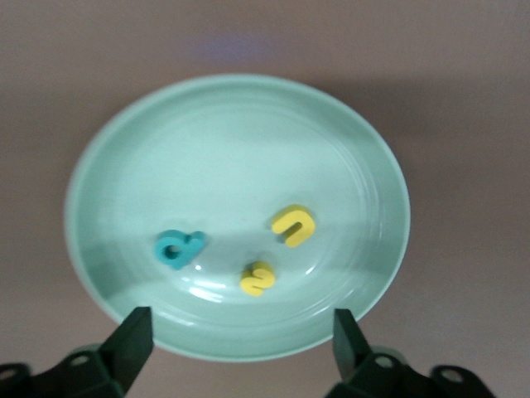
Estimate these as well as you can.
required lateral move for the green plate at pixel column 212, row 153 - left
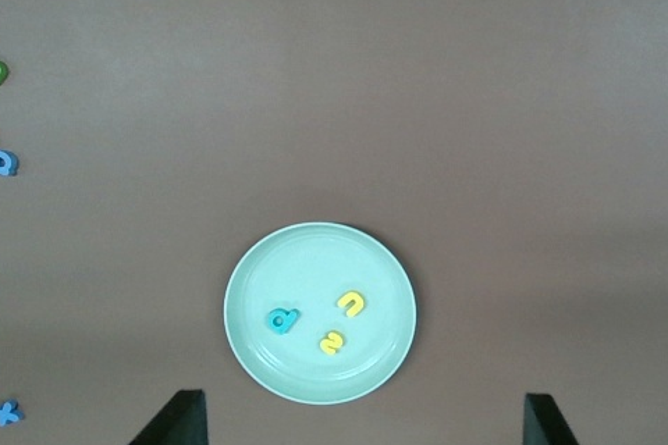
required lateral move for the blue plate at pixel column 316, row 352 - left
